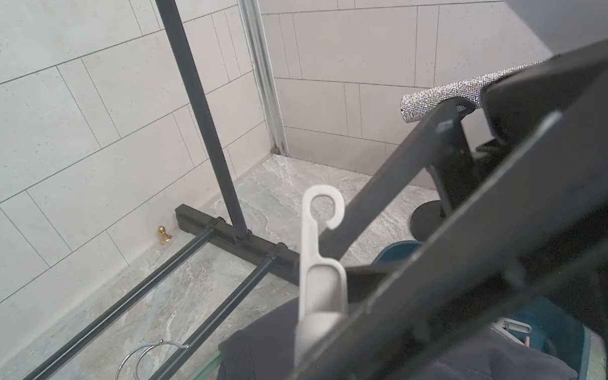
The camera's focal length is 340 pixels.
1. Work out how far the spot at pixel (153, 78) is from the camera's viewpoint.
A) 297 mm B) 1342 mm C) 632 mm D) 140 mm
C
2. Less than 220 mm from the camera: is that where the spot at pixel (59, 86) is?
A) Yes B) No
B
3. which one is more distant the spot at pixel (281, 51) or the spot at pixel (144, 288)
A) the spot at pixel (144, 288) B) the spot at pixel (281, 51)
B
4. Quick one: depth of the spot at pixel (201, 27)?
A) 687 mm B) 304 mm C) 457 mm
A
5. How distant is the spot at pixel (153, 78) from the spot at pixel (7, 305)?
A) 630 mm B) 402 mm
B
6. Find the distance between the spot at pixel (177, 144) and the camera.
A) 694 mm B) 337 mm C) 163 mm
A
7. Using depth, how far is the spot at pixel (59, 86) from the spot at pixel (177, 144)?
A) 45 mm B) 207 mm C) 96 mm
B
